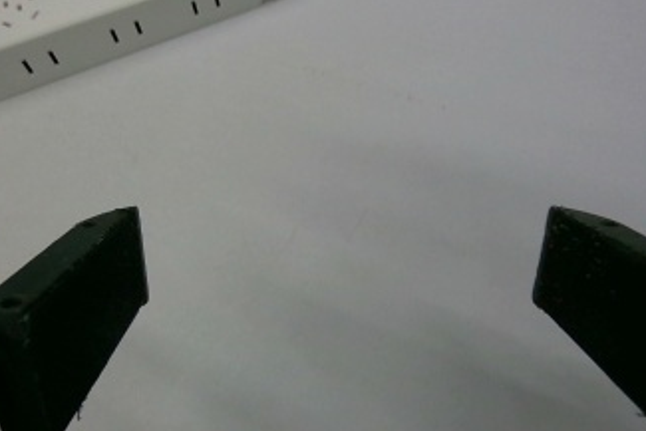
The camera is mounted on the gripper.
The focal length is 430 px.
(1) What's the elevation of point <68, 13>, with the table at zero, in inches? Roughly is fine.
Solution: 1 in
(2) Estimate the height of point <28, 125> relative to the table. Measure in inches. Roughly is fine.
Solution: 0 in
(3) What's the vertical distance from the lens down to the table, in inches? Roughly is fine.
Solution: 5 in
